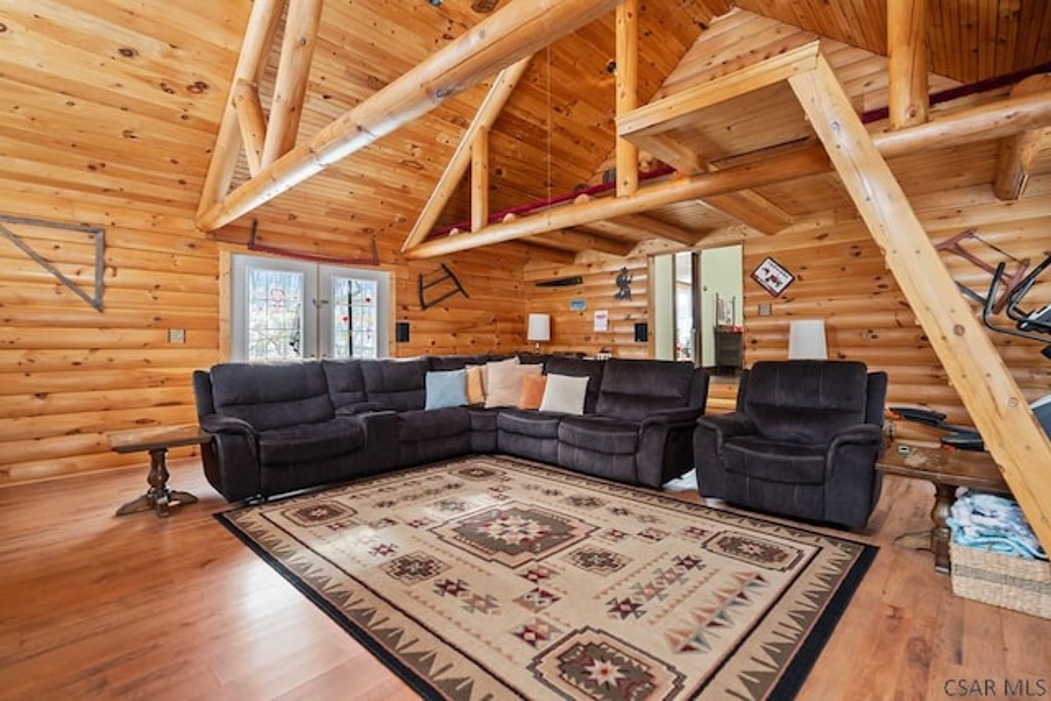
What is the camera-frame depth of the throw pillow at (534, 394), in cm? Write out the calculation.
Opposite edges: (535, 373), (529, 410)
Physical size across the line of sight ~ 35.9 cm
Size in the image = sqrt((535 - 529)**2 + (410 - 373)**2) = 37 px
Focal length ~ 500 px
Distance = focal length * physical size / size in the image = 500 * 35.9 / 37 = 485.1 cm
